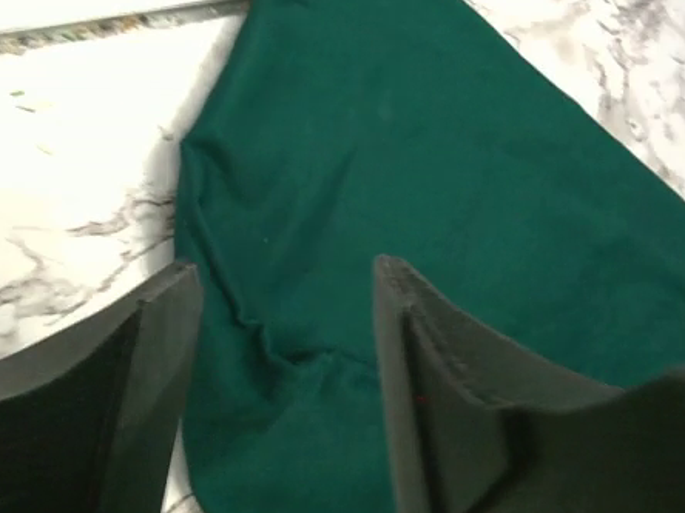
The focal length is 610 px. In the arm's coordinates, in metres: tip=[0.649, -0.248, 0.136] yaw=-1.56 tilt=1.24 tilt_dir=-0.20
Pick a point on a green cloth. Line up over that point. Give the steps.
Green cloth: pixel (372, 122)
Going straight down, the gripper lands at: (152, 313)
Offset right in the image ≈ 0.105 m
Offset up in the image ≈ 0.103 m
Image right, in the arm's axes = (cos(yaw), sin(yaw)) = (cos(-1.56), sin(-1.56)) = (0.011, -1.000)
Image up, in the arm's axes = (-sin(yaw), cos(yaw)) = (1.000, 0.011)
Move = offset right × image right + offset up × image up = 0.105 × (0.011, -1.000) + 0.103 × (1.000, 0.011) = (0.104, -0.104) m
New position = tip + move = (0.649, -0.248) + (0.104, -0.104) = (0.753, -0.352) m
Length of the move = √(0.104² + (-0.104)²) = 0.147 m
Already lined up (within 0.02 m)? 0.147 ≥ 0.02, so no
